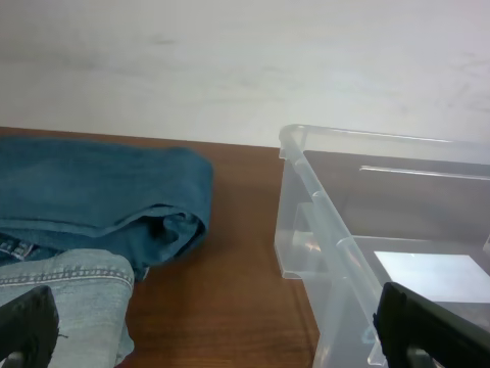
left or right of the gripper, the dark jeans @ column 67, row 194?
Left.
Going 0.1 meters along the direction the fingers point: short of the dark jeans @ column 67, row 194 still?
Yes.
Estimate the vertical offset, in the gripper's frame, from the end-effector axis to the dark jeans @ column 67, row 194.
Down by 0.086 meters.
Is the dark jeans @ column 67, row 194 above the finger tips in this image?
Yes.
